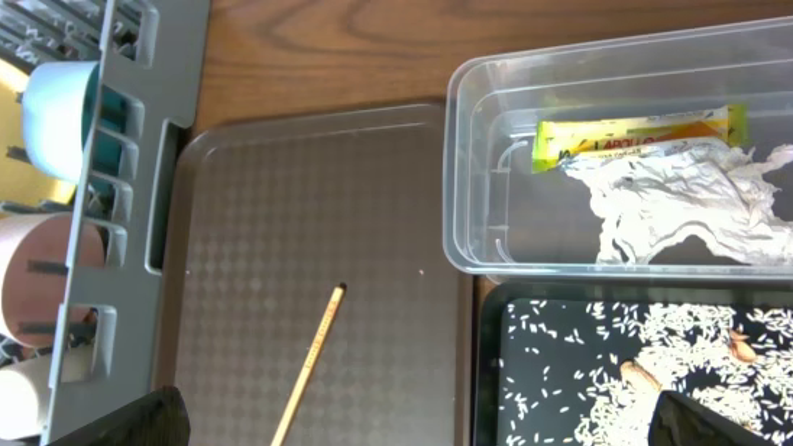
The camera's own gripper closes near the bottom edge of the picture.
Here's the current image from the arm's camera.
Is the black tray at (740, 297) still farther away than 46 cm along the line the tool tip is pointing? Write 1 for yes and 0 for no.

0

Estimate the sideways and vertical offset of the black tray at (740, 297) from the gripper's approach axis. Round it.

22 cm right and 8 cm down

